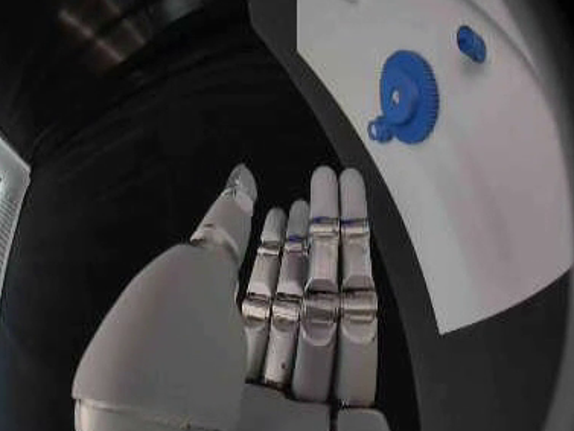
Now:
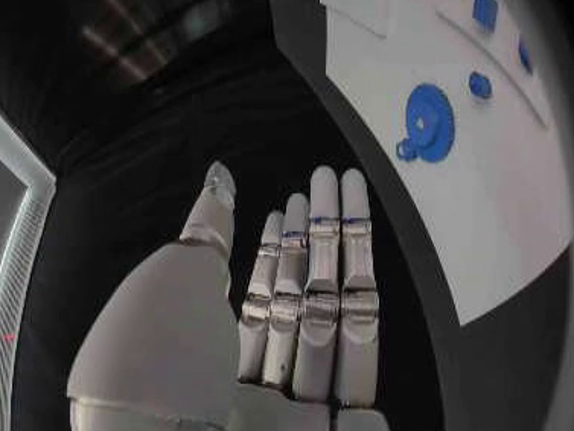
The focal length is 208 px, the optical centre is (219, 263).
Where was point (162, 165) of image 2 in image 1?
[136, 151]
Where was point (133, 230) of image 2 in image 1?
[107, 220]
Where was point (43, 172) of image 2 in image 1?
[17, 163]
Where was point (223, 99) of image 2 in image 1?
[199, 83]
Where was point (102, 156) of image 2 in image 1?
[77, 143]
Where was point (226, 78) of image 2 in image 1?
[203, 62]
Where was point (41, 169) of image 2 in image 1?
[15, 160]
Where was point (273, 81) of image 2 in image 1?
[251, 65]
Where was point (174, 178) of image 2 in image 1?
[148, 165]
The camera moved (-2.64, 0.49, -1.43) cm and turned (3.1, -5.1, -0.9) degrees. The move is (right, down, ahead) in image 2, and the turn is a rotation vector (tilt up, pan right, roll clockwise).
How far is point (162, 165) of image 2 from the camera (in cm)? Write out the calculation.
In image 1: (136, 151)
Lens distortion: too large to triangulate
Depth by eye ≈ 94.1 cm
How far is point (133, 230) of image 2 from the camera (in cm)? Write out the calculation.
In image 1: (107, 220)
Lens distortion: too large to triangulate
Depth by eye ≈ 90.3 cm
